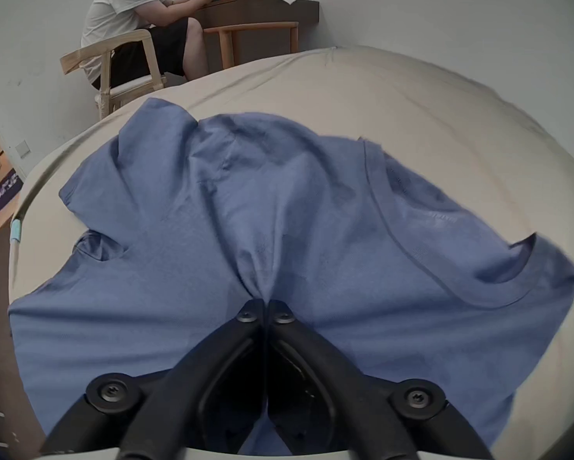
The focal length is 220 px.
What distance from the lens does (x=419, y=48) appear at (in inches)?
28.44

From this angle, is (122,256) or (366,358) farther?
(122,256)

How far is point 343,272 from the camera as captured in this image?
0.13 metres

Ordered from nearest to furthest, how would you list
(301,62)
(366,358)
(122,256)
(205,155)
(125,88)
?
1. (366,358)
2. (122,256)
3. (205,155)
4. (301,62)
5. (125,88)

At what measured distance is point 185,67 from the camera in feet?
2.50

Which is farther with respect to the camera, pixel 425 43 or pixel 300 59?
pixel 425 43

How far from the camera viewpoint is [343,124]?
0.861 feet

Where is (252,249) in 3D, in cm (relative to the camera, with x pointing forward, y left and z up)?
(13.6, 2.1, -1.2)

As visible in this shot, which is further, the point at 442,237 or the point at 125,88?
the point at 125,88

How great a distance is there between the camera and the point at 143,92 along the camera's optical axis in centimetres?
68.5

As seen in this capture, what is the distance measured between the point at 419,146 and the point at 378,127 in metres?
0.06

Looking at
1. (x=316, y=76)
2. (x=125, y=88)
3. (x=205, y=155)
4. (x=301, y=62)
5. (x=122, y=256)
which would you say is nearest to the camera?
(x=122, y=256)

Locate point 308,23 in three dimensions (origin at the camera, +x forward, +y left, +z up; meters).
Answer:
(0.916, -0.158, 1.202)

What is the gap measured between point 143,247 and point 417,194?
0.23 meters

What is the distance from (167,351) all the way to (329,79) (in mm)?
505

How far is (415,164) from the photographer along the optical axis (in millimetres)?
215

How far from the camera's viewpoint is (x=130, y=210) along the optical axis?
154 mm

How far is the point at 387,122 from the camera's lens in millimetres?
274

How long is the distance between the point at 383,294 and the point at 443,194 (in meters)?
0.13

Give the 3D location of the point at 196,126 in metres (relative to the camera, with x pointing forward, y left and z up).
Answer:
(0.200, 0.093, 0.106)

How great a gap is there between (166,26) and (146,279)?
107.1cm

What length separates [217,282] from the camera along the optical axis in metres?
0.13

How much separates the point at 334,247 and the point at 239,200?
7.6 centimetres
